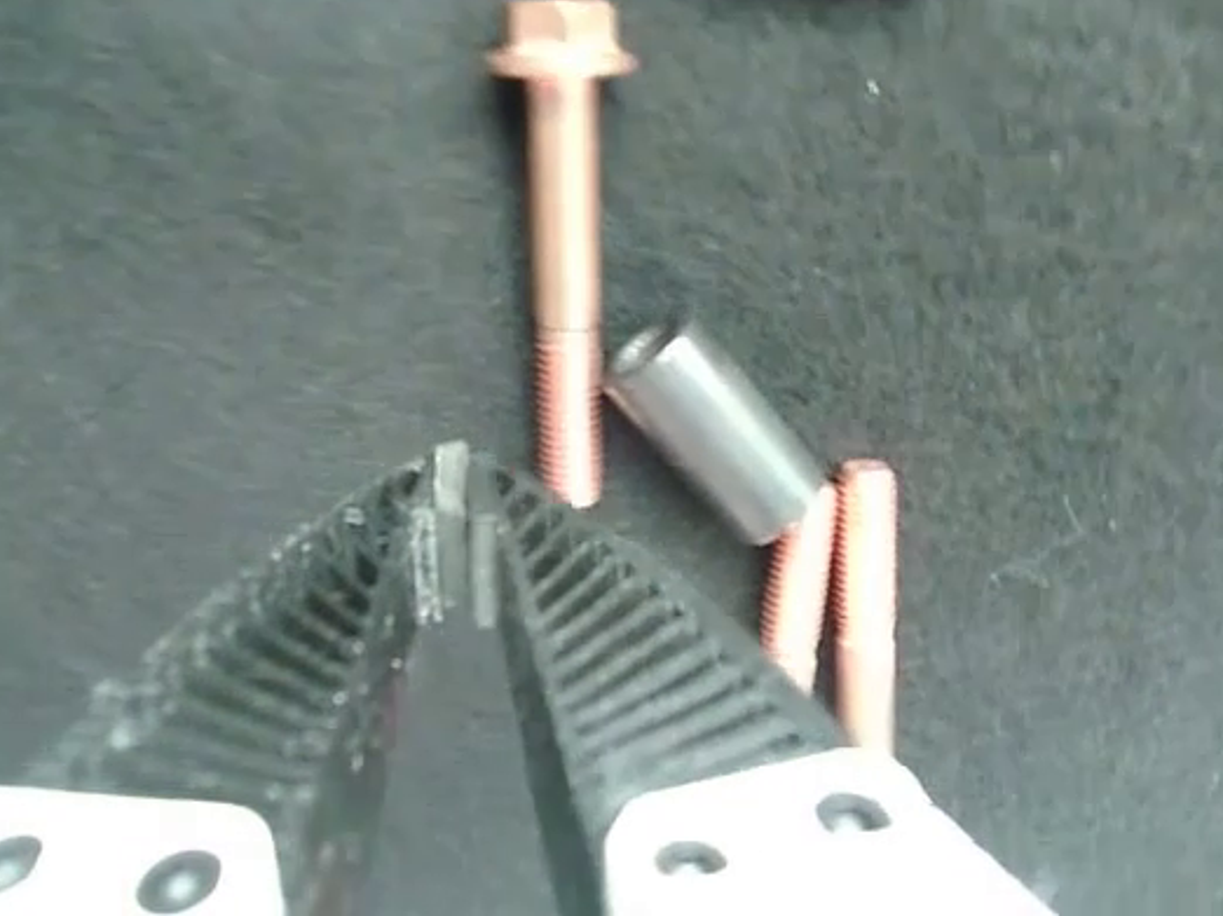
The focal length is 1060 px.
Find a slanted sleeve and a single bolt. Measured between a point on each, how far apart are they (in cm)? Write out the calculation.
Slanted sleeve: at (715, 429), depth ≈ 15.0 cm
Single bolt: at (561, 237), depth ≈ 14.8 cm
Difference in the image plane ≈ 3.5 cm
Depth difference = 15.0 − 14.8 = 0.2 cm
Distance = √(difference in the image plane² + depth difference²) = √(3.5² + 0.2²) = 3.5 cm
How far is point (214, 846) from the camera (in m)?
0.070
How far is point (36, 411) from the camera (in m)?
0.158
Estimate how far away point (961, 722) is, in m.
0.179
